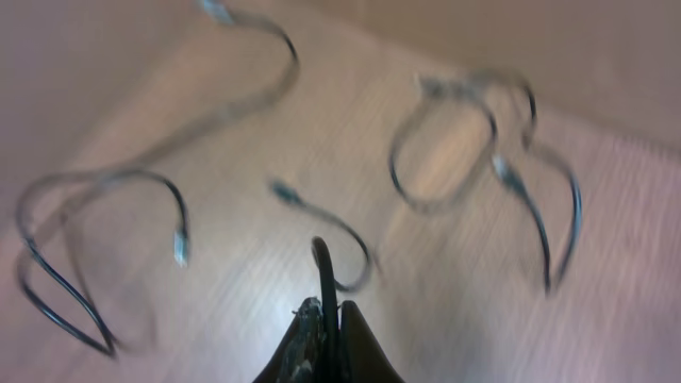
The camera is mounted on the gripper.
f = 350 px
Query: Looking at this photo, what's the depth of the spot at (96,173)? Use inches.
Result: ~16.1 inches
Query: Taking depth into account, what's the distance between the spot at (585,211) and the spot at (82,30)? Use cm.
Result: ~56.7 centimeters
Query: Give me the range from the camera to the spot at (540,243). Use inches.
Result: ~13.9 inches
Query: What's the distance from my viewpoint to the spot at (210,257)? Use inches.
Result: ~14.5 inches
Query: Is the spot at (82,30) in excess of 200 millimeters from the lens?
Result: yes
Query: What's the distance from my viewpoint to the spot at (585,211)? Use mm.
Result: ~362 millimeters
